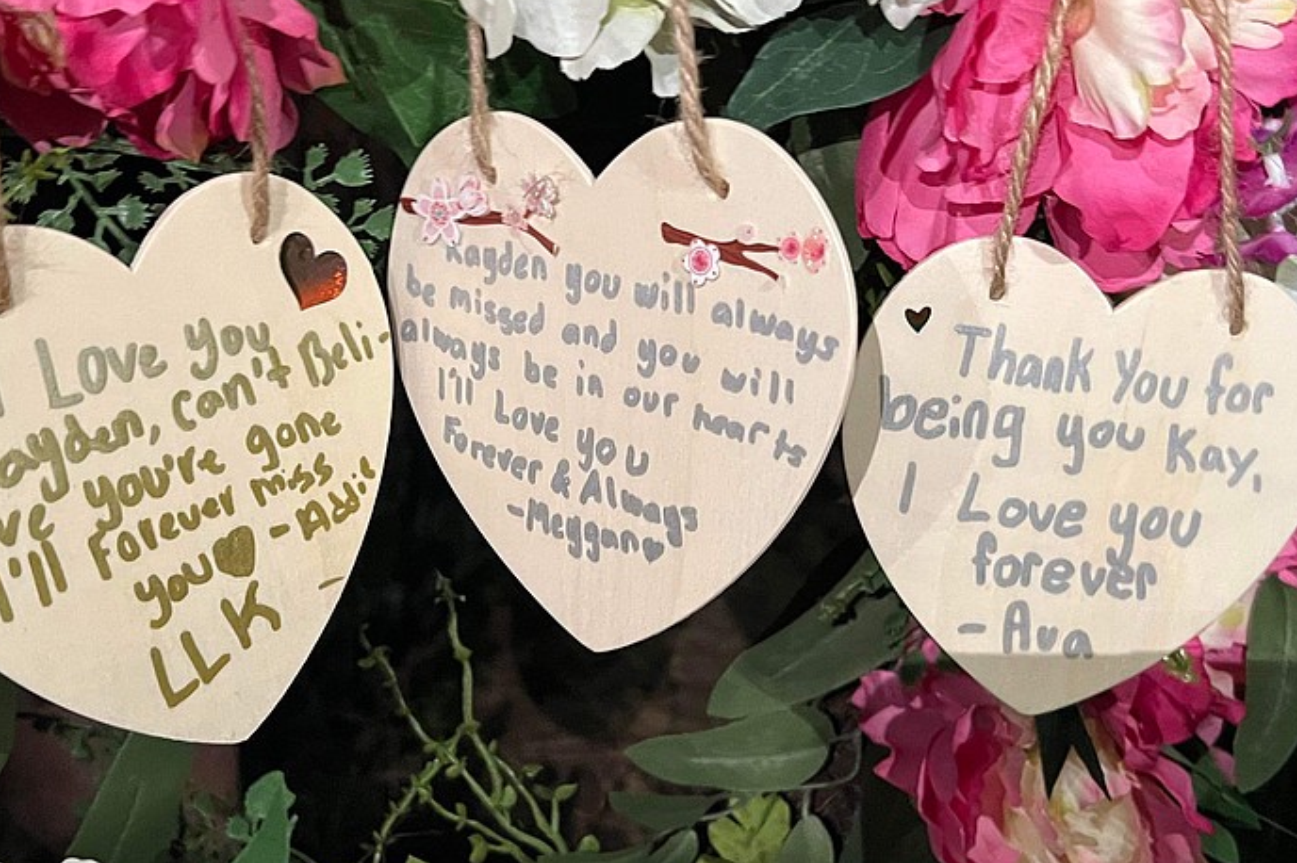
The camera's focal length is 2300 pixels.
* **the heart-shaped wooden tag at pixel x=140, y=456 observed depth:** 446mm
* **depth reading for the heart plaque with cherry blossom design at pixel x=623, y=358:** 467mm
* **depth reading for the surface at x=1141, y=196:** 454mm
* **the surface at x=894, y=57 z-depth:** 468mm
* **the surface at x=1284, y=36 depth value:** 453mm
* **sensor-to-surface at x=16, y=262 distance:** 429mm
